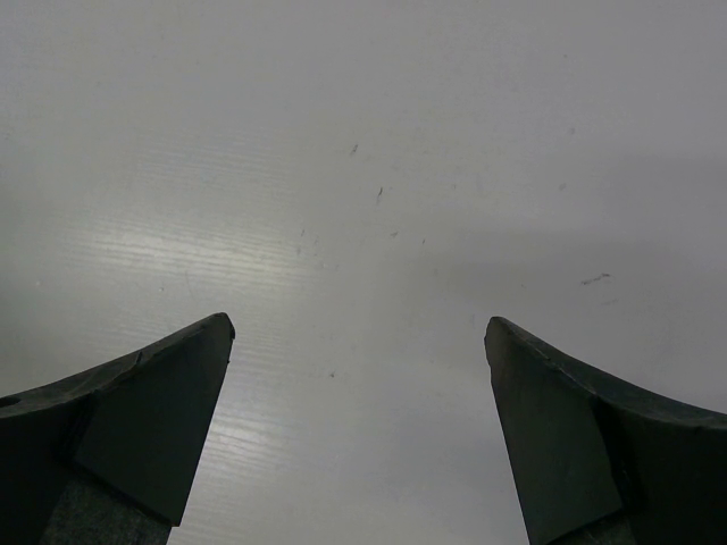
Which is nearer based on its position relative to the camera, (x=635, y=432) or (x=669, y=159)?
(x=635, y=432)

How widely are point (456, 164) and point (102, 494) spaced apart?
10.47 inches

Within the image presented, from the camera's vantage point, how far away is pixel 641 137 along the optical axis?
0.293 metres

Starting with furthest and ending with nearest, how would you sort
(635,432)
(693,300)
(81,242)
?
(81,242) > (693,300) > (635,432)

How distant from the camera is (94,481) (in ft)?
0.260

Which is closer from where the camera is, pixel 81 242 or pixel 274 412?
pixel 274 412

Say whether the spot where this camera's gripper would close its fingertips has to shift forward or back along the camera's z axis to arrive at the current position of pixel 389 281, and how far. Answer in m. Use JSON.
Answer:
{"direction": "forward", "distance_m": 0.141}

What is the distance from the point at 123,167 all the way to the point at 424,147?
211 mm

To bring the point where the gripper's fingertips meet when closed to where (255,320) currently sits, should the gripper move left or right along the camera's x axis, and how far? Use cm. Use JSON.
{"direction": "left", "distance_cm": 7.2}

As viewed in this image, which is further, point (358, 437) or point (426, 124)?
point (426, 124)

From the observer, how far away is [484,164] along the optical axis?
11.70 inches

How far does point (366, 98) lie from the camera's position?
0.308 metres

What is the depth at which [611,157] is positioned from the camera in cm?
29.3

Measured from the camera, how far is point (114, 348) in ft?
0.968

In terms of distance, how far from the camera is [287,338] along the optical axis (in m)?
0.289

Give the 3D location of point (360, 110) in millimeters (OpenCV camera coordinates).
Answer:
(-8, -110, 307)

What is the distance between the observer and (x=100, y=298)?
0.985 ft

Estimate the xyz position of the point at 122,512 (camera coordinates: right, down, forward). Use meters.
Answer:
(-0.050, 0.048, 0.088)

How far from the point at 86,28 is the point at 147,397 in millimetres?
351

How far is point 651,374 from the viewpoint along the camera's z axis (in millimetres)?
273

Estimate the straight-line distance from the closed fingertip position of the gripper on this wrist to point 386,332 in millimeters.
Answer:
139

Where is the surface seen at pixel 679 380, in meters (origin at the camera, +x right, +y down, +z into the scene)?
(0.189, 0.068, 0.272)

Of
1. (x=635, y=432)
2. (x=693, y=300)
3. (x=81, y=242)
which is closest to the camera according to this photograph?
(x=635, y=432)

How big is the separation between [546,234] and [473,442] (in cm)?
14.0

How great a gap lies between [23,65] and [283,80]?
0.197m

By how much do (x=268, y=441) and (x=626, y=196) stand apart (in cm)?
27.9

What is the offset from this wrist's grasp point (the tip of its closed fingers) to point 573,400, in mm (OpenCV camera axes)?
(43, 6, -65)
